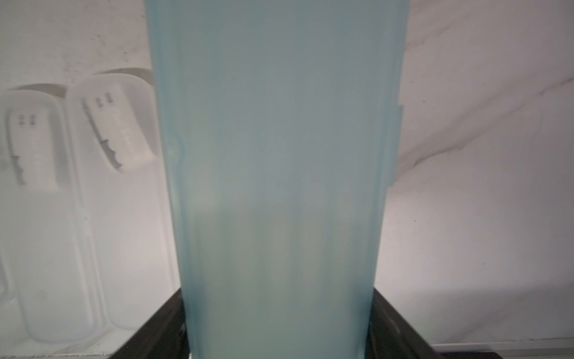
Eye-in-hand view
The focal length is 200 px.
The camera is separated from the point at [56, 207] by 18 centimeters.
The camera depth at the point at [492, 209] is 21 centimeters.
In camera coordinates, the point at [414, 278] has a depth of 21 centimeters.
